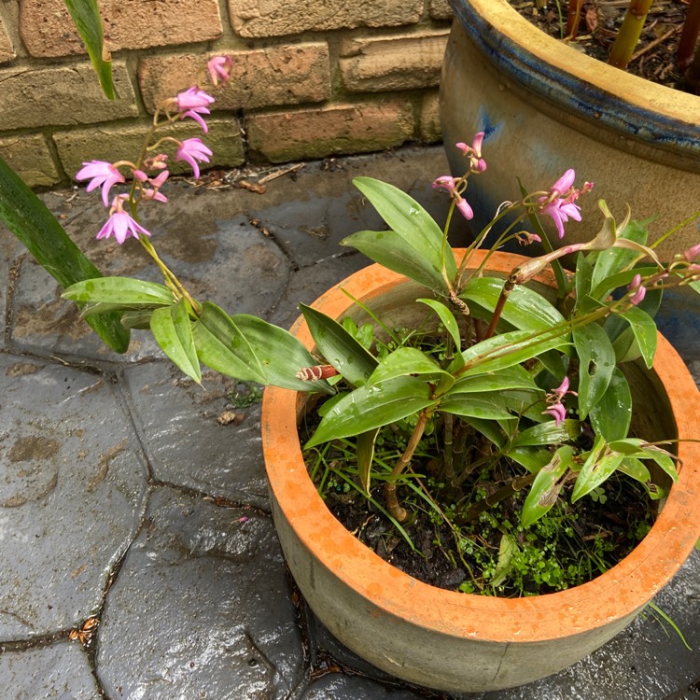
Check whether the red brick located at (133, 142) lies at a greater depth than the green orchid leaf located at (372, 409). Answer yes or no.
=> yes
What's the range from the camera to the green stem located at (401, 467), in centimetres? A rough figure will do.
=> about 75 cm
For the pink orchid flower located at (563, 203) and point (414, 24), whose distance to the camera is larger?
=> point (414, 24)
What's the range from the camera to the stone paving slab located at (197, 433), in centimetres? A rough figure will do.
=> about 105 cm
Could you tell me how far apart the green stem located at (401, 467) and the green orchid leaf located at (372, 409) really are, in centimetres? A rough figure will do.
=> about 6 cm
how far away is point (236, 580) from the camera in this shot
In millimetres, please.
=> about 951 mm
